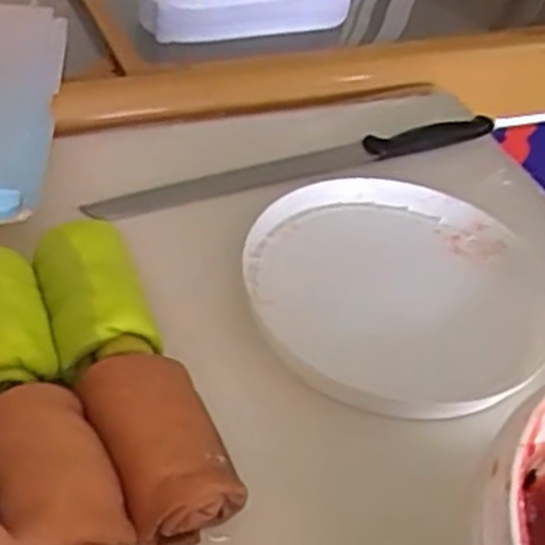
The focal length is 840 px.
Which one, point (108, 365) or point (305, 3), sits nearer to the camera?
point (108, 365)

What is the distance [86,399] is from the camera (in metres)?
0.448

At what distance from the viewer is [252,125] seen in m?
0.764

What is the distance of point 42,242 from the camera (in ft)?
1.731

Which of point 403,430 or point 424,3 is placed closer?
point 403,430

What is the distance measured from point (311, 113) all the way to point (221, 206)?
6.74 inches

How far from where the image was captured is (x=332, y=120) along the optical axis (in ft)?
2.568

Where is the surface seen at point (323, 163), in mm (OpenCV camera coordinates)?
(40, -90, 730)

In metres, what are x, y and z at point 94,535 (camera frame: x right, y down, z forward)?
(-0.087, 0.128, 0.390)

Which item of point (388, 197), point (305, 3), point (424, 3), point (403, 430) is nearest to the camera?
point (403, 430)

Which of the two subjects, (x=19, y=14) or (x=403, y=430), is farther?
(x=19, y=14)

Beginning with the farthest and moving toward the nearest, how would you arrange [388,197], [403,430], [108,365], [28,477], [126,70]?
[126,70] → [388,197] → [403,430] → [108,365] → [28,477]

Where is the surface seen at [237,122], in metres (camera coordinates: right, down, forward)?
(-0.033, -0.131, 0.761)

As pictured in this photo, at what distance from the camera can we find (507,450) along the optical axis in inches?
11.52

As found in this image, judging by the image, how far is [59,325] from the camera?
488mm

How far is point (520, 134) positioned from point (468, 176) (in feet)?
0.928

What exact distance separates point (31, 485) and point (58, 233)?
0.613ft

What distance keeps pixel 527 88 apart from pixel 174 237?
1.618 ft

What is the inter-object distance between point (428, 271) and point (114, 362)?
0.285m

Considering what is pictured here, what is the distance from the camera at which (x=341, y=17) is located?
0.905 m

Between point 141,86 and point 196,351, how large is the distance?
0.301 meters

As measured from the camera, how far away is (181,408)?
0.438 meters

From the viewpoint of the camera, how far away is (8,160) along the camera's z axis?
58.0cm
